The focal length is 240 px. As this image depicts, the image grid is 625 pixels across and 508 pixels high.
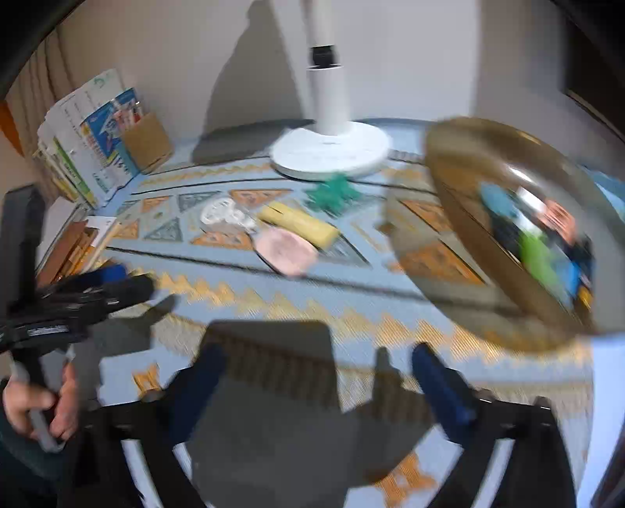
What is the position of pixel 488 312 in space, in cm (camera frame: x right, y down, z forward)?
(13.0, 2.7, 14.5)

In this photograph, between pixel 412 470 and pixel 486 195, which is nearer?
pixel 412 470

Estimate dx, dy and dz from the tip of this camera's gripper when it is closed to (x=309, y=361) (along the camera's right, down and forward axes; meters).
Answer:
(-0.005, 0.018, 0.021)

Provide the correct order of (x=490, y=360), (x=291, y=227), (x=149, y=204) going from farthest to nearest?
1. (x=149, y=204)
2. (x=291, y=227)
3. (x=490, y=360)

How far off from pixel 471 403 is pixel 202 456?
0.532 feet

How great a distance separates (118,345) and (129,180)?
0.447m

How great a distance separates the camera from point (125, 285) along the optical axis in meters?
0.122

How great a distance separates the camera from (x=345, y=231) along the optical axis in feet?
0.682

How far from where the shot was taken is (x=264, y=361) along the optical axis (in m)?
0.153

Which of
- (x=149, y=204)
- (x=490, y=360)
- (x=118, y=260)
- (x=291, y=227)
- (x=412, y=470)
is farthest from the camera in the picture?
(x=149, y=204)

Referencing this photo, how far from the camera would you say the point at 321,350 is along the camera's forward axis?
153 mm

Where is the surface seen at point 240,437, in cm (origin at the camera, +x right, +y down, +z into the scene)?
(-4.8, 10.3, 12.5)

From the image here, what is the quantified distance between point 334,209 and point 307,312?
4.08 inches

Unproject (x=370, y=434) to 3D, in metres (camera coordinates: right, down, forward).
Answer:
(0.033, 0.093, 0.118)

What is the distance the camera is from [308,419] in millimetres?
128

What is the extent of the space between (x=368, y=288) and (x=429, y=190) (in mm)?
140

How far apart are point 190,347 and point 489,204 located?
0.305m

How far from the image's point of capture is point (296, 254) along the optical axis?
187mm

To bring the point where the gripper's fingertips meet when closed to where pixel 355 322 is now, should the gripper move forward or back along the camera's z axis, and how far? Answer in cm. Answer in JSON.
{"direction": "forward", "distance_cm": 3.1}

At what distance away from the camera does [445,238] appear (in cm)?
18.8

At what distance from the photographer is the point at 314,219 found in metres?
0.205

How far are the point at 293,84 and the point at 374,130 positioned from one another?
0.160 m

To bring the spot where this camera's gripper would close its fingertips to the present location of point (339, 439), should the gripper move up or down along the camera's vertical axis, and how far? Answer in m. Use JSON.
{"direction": "down", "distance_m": 0.060}

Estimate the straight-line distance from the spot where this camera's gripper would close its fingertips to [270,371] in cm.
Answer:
4.4

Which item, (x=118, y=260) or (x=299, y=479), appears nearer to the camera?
(x=299, y=479)

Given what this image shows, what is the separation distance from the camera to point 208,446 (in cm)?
12.2

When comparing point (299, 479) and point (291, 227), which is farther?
point (291, 227)
